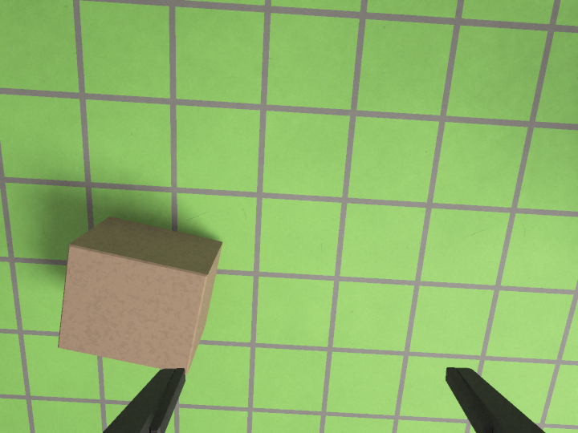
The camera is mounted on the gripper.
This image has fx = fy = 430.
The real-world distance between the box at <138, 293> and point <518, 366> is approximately 24 centimeters.
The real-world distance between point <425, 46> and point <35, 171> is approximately 23 centimeters.
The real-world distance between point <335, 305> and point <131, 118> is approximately 16 centimeters.
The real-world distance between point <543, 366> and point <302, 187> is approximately 20 centimeters.
